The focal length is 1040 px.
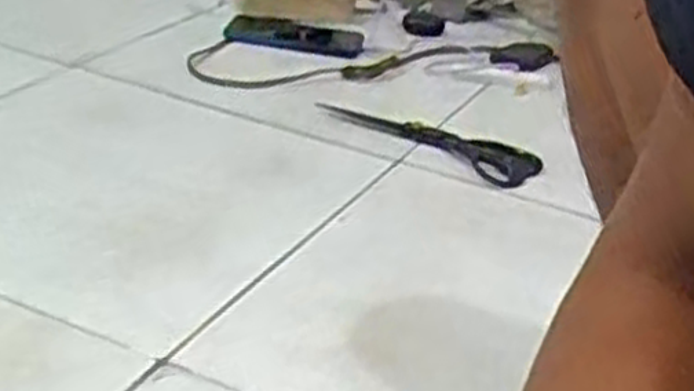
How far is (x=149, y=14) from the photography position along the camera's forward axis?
129.0 cm

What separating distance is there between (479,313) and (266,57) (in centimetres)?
54.1

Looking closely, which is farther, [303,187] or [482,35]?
[482,35]

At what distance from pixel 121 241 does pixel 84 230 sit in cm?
3.2

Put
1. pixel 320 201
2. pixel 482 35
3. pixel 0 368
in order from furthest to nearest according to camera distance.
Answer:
pixel 482 35 → pixel 320 201 → pixel 0 368

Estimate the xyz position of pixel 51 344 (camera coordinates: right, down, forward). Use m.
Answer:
(-0.202, 0.102, 0.706)

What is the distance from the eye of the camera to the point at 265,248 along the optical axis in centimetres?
90.4

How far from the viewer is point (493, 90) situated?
120.2 centimetres

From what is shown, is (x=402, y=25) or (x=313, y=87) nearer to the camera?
(x=313, y=87)

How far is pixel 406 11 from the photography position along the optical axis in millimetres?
1414

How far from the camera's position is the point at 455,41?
4.426ft

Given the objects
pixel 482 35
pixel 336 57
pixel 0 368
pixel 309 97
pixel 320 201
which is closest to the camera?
pixel 0 368

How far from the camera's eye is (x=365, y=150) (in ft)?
3.377

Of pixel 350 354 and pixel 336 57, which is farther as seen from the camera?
pixel 336 57

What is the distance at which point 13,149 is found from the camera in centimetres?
95.7

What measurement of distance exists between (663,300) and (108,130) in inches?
30.02

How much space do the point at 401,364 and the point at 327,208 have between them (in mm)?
261

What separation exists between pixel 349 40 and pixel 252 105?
25.6 cm

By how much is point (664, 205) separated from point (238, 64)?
2.933ft

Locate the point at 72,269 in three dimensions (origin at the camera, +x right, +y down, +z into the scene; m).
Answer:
(-0.219, 0.059, 0.824)

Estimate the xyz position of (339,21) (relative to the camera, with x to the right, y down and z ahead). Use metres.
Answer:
(-0.010, -0.224, 1.347)

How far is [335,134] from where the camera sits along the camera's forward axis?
1.054 meters

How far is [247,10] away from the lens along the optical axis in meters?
1.349
